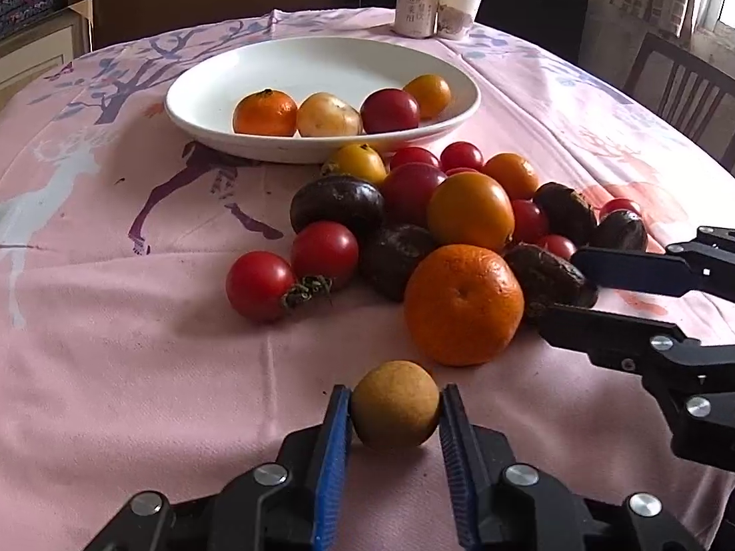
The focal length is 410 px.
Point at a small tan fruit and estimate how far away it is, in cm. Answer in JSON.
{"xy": [398, 398], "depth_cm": 11.2}
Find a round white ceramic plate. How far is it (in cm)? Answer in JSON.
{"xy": [301, 67], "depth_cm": 36.6}
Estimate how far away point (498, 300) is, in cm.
14.4
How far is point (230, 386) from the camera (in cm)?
14.8
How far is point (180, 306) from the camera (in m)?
0.171
